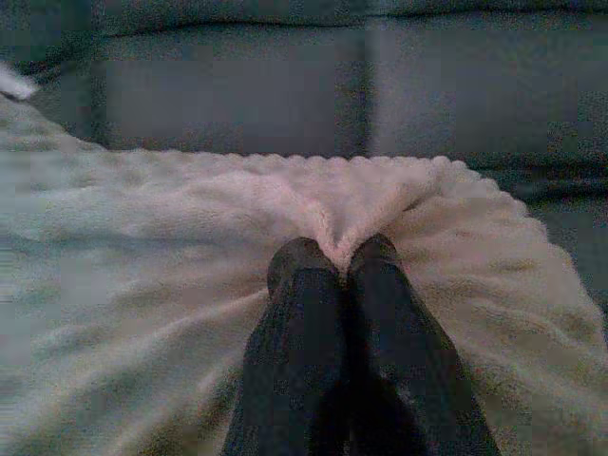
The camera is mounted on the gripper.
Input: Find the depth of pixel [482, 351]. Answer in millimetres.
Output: Around 82 millimetres.
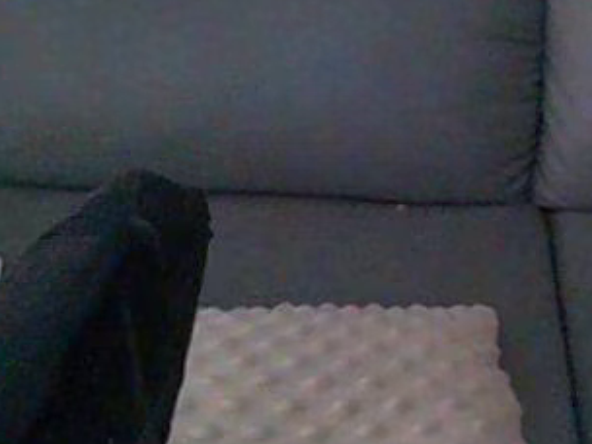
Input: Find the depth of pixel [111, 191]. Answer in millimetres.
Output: Around 89 millimetres.
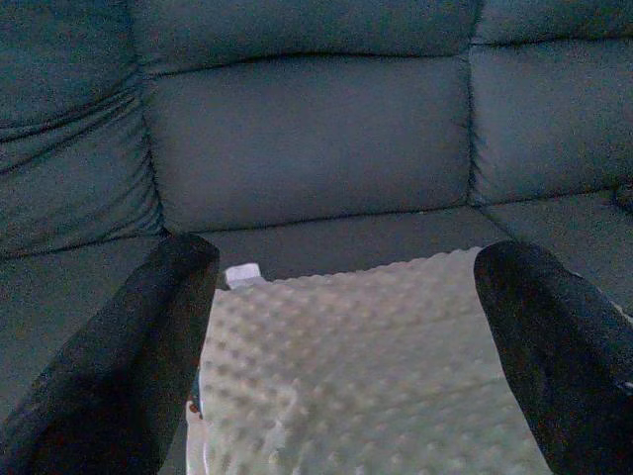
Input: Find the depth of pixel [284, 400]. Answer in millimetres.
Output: Around 312 millimetres.
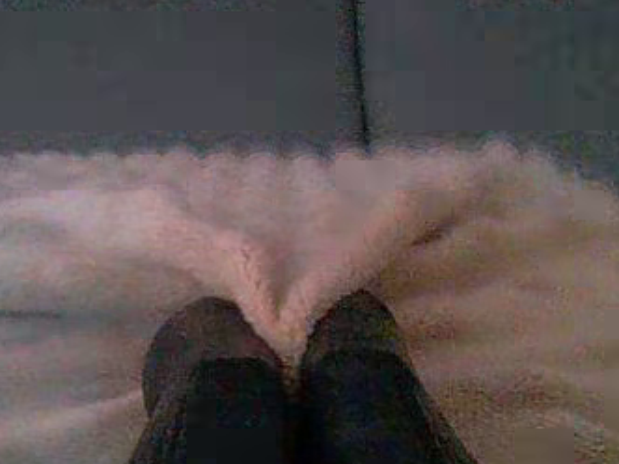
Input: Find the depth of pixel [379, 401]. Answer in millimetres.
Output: Around 70 millimetres.
